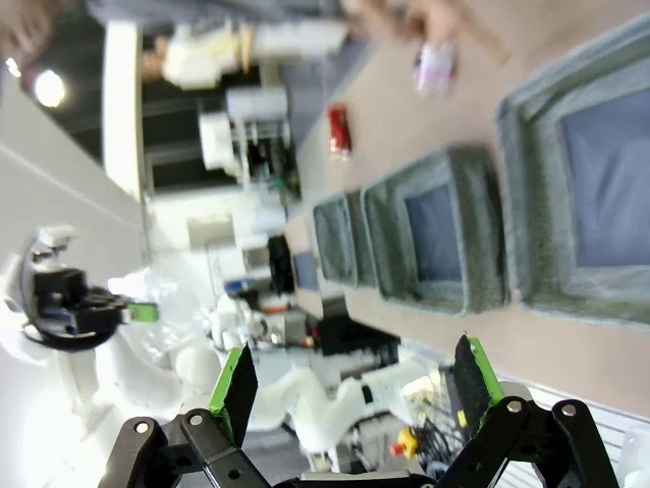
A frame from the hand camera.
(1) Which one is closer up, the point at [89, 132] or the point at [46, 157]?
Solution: The point at [46, 157], I think.
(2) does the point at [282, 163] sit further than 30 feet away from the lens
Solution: nope
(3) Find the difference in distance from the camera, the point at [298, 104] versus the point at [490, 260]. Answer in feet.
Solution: About 12.8 feet.
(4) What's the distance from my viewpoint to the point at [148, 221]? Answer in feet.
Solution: It's about 17.9 feet away.
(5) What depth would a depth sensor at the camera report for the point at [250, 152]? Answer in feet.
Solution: Looks like 16.1 feet.
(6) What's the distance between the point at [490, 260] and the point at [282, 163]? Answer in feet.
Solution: It comes to 15.3 feet.
